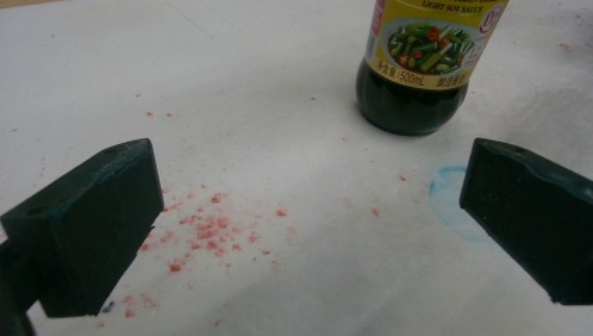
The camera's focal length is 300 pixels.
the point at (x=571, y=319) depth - 168 mm
